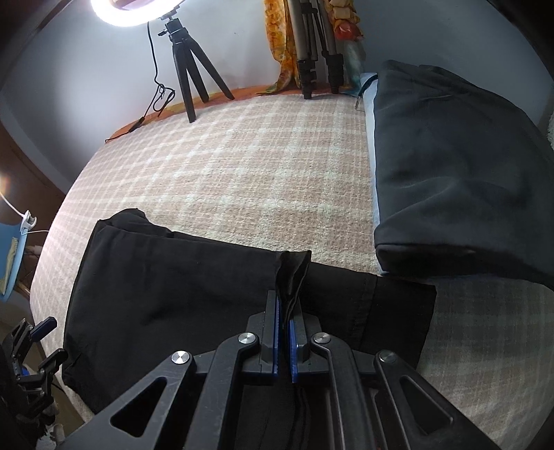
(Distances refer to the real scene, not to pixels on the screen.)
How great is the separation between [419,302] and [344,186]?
11.5cm

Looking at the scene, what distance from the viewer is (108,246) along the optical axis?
0.187 metres

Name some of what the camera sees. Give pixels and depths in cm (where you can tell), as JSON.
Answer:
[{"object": "blanket", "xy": [242, 166], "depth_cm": 21.9}, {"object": "black pants", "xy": [173, 294], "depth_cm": 15.5}, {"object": "grey tripod", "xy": [312, 45]}, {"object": "small black tripod", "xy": [187, 69], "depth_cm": 26.0}]

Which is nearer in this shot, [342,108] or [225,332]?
[225,332]

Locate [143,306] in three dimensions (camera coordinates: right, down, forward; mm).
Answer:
(-120, 63, 155)

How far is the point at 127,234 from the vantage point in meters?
0.188

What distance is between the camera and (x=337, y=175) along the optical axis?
0.188 metres

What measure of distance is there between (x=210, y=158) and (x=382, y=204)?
0.674 ft

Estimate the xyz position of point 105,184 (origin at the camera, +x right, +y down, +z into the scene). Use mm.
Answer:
(-335, -100, 303)

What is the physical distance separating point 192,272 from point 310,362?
0.121 metres

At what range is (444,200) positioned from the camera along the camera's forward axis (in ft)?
0.305

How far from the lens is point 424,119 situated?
138 millimetres

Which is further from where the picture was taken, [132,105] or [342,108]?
[132,105]

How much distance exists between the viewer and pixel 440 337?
106 millimetres

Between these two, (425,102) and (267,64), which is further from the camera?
(267,64)

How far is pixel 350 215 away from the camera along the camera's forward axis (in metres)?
0.166

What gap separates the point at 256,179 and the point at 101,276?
0.204 m

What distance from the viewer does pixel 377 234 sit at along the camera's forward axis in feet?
0.369
